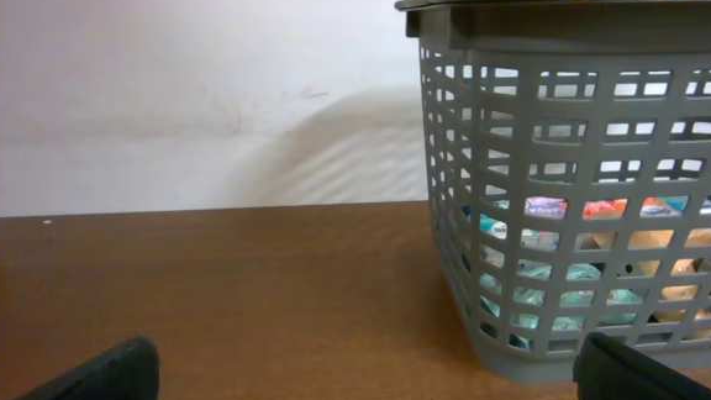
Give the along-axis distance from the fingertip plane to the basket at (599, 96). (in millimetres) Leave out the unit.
130
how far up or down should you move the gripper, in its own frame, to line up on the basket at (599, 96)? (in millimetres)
39 up
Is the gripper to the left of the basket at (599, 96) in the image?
Yes.
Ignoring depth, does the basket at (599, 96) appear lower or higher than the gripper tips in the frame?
Higher.
